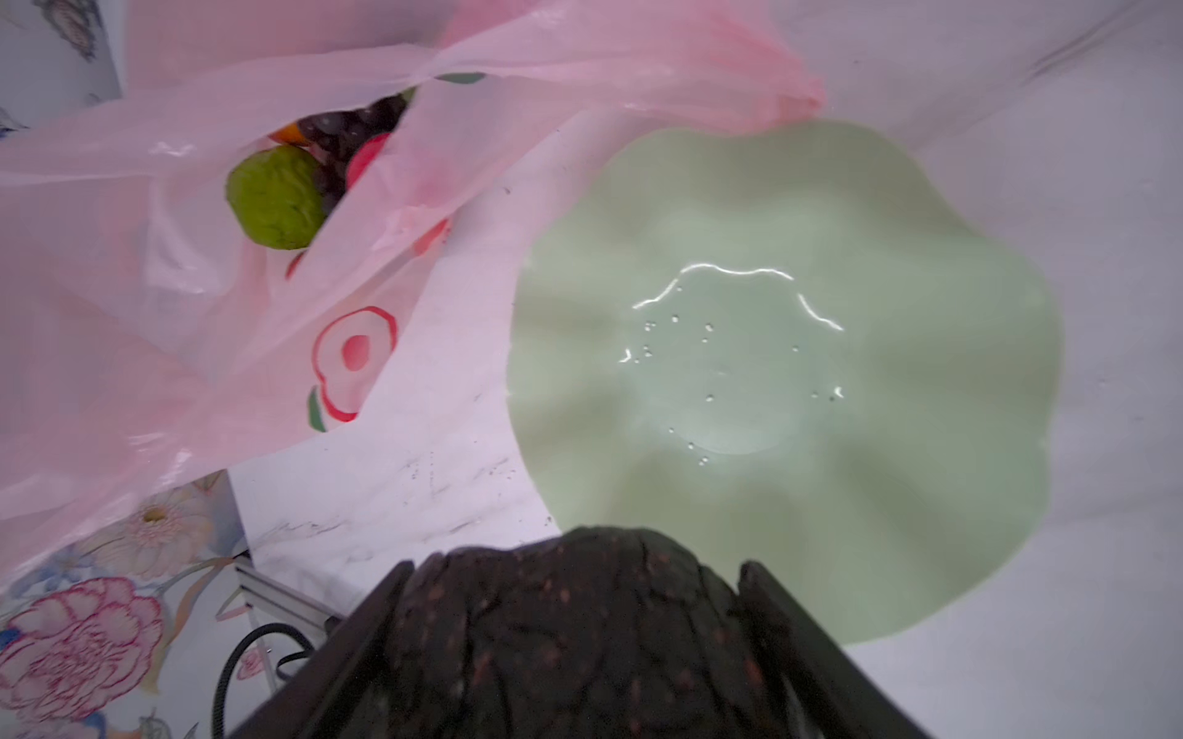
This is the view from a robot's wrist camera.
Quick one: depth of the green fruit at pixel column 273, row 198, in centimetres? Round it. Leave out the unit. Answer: 30
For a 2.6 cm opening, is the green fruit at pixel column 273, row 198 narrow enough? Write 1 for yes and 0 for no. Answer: 0
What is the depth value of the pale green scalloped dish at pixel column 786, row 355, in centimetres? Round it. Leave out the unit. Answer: 22
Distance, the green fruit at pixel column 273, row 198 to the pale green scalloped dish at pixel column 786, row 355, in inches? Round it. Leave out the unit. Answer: 14
